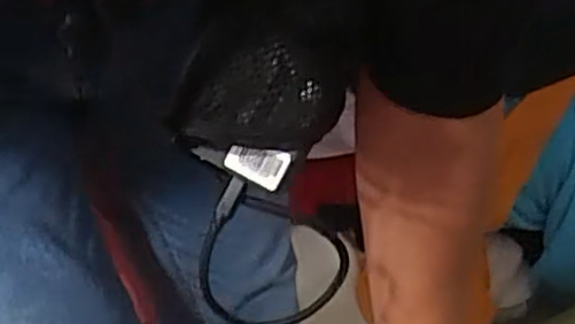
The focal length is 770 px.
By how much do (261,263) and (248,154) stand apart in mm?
269

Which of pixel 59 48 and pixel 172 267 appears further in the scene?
pixel 172 267

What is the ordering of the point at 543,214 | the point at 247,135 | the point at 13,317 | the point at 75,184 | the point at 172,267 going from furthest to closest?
the point at 543,214, the point at 172,267, the point at 75,184, the point at 13,317, the point at 247,135

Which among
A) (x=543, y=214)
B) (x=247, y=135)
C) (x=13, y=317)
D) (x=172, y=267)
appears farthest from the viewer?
(x=543, y=214)

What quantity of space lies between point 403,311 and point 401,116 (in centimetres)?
15.1

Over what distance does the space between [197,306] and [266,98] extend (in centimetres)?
31.2

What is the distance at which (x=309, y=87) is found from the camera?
38.4cm

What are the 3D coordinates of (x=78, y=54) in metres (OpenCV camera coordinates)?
(-0.140, -0.072, 0.512)

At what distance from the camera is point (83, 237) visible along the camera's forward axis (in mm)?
515

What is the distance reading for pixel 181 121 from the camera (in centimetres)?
37.8

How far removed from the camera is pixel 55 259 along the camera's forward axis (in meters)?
0.48

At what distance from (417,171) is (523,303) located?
706mm

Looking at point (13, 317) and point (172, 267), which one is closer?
point (13, 317)

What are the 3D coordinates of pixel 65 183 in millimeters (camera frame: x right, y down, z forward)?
(-151, 14, 517)

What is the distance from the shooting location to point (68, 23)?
1.621 feet

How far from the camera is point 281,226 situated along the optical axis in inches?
25.76

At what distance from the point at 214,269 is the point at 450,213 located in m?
0.23

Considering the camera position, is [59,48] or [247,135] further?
[59,48]

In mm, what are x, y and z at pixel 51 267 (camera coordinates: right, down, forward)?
(-149, 66, 477)

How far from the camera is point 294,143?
1.252 ft

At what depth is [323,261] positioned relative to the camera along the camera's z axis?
3.307 feet

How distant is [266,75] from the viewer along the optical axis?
0.38 meters

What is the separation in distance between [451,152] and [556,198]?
0.61 meters
